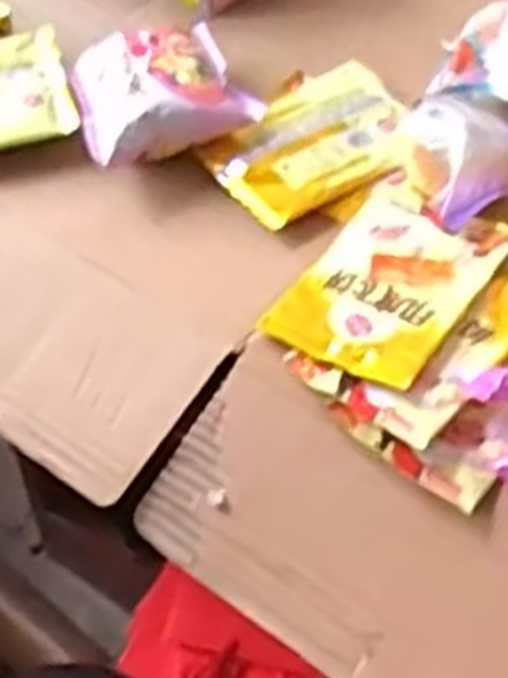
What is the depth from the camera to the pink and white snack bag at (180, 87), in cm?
73.8
